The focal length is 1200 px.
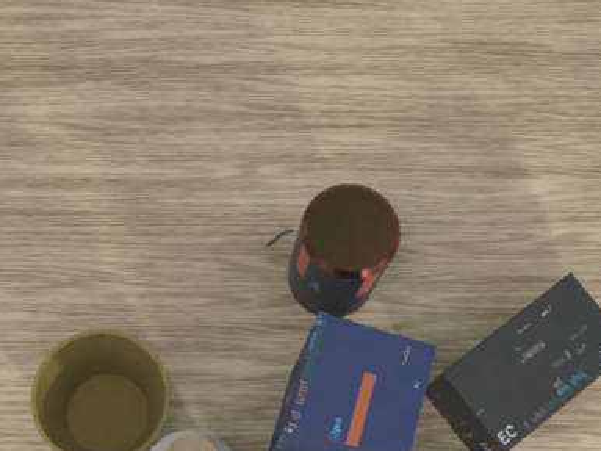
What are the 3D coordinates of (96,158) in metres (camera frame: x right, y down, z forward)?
(-0.156, -0.051, 0.916)

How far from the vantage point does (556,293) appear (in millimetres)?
840

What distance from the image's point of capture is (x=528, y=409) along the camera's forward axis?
81.4 centimetres

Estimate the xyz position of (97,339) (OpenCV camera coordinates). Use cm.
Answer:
(-13.6, 7.6, 80.3)

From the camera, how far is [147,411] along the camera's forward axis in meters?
0.858

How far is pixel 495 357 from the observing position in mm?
823

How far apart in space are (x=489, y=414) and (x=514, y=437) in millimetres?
23

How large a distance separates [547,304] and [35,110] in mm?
412

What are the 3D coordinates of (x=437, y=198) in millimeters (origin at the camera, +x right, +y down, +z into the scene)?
(106, -21, 931)

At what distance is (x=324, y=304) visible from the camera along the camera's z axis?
85.5cm

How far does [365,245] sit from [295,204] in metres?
0.144

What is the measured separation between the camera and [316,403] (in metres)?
0.674

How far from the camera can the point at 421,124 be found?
94.9cm

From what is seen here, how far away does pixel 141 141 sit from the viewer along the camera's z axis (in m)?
0.923

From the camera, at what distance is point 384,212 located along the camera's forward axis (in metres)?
0.794
